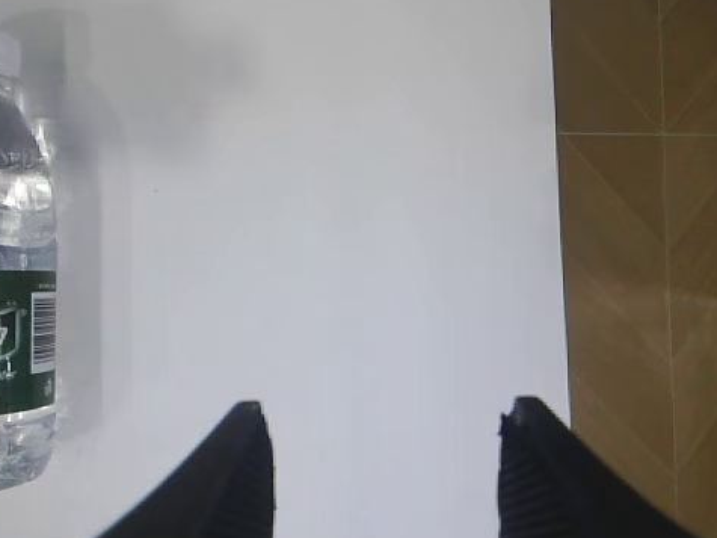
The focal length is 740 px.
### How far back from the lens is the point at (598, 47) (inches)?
49.0 in

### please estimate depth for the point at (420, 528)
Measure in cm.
38.9 cm

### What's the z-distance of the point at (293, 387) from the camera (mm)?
371 mm

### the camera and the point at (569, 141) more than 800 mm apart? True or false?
true

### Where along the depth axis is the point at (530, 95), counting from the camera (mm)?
409 mm

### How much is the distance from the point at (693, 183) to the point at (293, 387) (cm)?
114.6 cm

